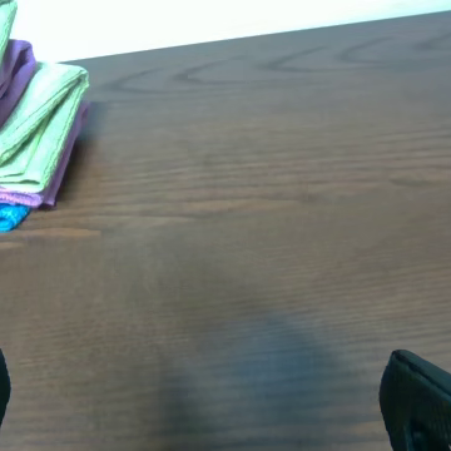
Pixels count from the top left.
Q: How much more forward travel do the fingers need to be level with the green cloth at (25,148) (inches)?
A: 10 inches
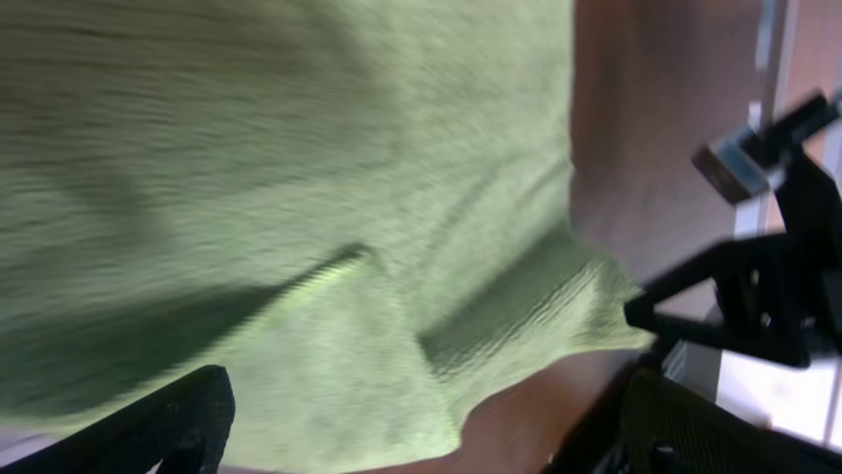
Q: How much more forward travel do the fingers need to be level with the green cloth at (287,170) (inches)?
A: 3 inches
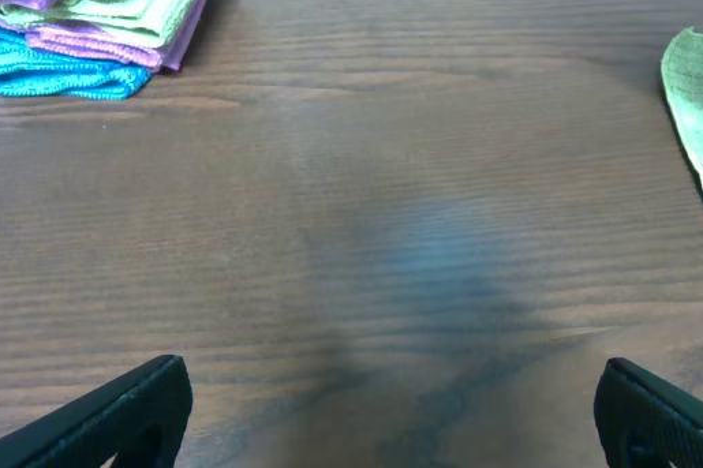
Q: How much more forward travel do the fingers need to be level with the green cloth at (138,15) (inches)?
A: 8 inches
